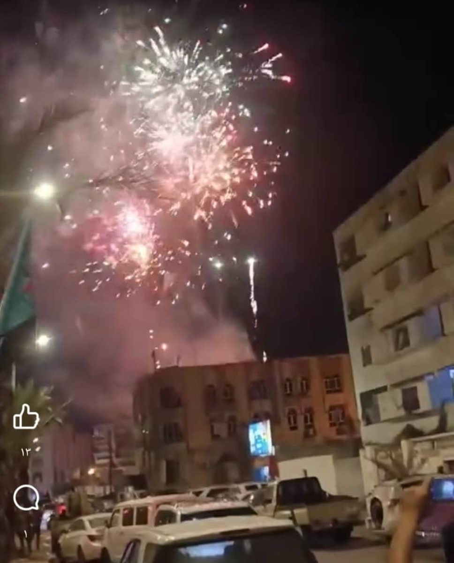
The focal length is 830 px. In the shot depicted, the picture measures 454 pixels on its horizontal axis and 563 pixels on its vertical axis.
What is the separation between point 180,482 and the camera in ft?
186

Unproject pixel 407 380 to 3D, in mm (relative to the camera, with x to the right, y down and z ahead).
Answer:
(7305, 4008, 33625)

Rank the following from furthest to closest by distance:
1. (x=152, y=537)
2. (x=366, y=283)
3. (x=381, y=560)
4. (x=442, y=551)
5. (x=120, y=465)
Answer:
1. (x=120, y=465)
2. (x=366, y=283)
3. (x=381, y=560)
4. (x=152, y=537)
5. (x=442, y=551)

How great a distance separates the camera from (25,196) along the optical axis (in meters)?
16.4

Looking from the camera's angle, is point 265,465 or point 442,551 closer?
point 442,551

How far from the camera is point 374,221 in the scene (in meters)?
36.1

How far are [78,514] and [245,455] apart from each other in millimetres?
21195

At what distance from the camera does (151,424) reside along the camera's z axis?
194ft

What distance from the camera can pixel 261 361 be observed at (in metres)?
58.4

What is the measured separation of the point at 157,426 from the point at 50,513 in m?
17.5

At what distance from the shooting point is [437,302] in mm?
31281

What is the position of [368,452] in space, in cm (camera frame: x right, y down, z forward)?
(612, 736, 3591)

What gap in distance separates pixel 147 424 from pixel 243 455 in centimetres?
765

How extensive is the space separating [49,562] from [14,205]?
427 inches

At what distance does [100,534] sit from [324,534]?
551 centimetres

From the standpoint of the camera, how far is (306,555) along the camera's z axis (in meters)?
6.30

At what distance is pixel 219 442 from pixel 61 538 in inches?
1381

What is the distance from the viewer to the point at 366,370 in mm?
37625

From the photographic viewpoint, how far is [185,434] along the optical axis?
57219 mm

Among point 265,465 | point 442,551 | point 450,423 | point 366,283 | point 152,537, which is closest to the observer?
point 442,551

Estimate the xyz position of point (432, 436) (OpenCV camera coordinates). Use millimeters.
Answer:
(7443, 5605, 30188)
